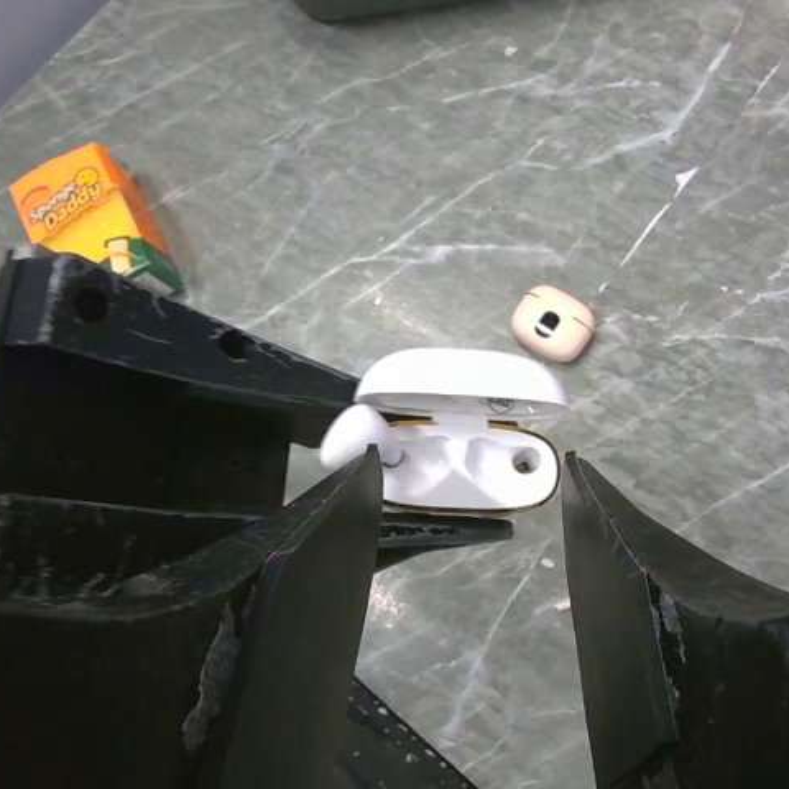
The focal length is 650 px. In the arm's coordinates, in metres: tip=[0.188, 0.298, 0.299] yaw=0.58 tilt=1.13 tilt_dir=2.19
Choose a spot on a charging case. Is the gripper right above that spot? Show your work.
Charging case: at (457, 401)
Going straight down, the gripper lands at: (476, 479)
Gap right in the picture ≈ -0.004 m
Gap up in the picture ≈ 0.019 m
Picture right, in the arm's axes = (cos(yaw), sin(yaw)) = (cos(0.58), sin(0.58)) = (0.836, 0.548)
Picture up, in the arm's axes = (-sin(yaw), cos(yaw)) = (-0.548, 0.836)
Move = gap right * picture right + gap up * picture up = -0.004 * (0.836, 0.548) + 0.019 * (-0.548, 0.836) = (-0.014, 0.014) m
Target = tip + move = (0.188, 0.298) + (-0.014, 0.014) = (0.174, 0.312) m
Distance to move = sqrt((-0.014)^2 + 0.014^2) = 0.01980 m
Lined up (within 0.02 m)? 0.01980 < 0.02, so yes
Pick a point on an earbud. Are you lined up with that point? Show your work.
Earbud: at (359, 428)
Going straight down, the gripper lands at: (476, 479)
Gap right in the picture ≈ -0.026 m
Gap up in the picture ≈ 0.011 m
Picture right, in the arm's axes = (cos(yaw), sin(yaw)) = (cos(0.58), sin(0.58)) = (0.836, 0.548)
Picture up, in the arm's axes = (-sin(yaw), cos(yaw)) = (-0.548, 0.836)
Move = gap right * picture right + gap up * picture up = -0.026 * (0.836, 0.548) + 0.011 * (-0.548, 0.836) = (-0.028, -0.005) m
Target = tip + move = (0.188, 0.298) + (-0.028, -0.005) = (0.160, 0.293) m
Distance to move = sqrt((-0.028)^2 + (-0.005)^2) = 0.028 m
Lined up (within 0.02 m)? 0.028 >= 0.02, so no
